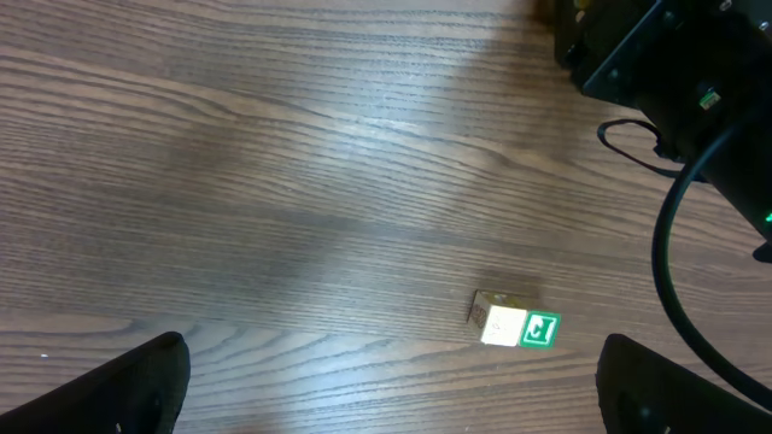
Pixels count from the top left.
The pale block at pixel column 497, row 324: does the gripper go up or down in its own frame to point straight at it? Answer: Move the gripper down.
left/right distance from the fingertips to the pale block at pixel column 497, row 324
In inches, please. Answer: 3.2in to the right or so.
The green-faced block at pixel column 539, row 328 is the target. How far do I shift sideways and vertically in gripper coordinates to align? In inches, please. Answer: You'd move 4.6in to the right and 5.3in down.
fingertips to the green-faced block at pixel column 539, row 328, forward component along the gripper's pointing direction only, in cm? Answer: Approx. 16.0cm.
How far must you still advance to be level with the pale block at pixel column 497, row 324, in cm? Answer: I'd say 15.4cm.
